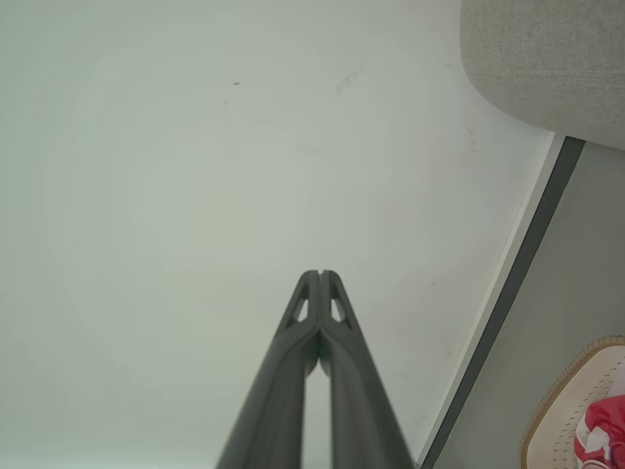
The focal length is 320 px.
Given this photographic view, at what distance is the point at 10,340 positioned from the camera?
663 millimetres

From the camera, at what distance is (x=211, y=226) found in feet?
1.90

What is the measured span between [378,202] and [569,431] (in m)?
0.44

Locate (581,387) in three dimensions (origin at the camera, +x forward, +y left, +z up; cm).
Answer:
(36.5, -34.1, -19.4)

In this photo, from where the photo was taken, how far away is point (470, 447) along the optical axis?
74.9cm

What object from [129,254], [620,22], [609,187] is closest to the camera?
[620,22]

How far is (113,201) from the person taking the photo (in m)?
0.56

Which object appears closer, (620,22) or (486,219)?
(620,22)

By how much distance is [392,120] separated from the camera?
1.698 ft

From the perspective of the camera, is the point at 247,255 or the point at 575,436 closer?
the point at 575,436

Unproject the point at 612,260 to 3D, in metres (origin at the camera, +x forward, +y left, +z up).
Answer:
(0.469, -0.476, -0.040)

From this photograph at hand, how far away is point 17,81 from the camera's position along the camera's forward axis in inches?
18.71

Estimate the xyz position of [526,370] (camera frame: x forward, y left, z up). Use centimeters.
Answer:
(61.5, -44.5, -28.3)

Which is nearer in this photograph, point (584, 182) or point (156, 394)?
point (584, 182)

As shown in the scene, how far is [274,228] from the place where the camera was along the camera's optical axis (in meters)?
0.58

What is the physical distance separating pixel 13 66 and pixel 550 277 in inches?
37.86

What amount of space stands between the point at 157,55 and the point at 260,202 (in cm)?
25.5

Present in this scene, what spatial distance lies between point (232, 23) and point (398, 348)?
686mm

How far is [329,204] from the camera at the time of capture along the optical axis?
56.9 centimetres

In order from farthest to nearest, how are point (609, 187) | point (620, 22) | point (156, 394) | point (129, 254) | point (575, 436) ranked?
1. point (156, 394)
2. point (129, 254)
3. point (609, 187)
4. point (575, 436)
5. point (620, 22)

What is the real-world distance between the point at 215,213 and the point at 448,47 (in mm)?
455

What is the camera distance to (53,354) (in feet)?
2.24

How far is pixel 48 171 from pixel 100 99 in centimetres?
15.8
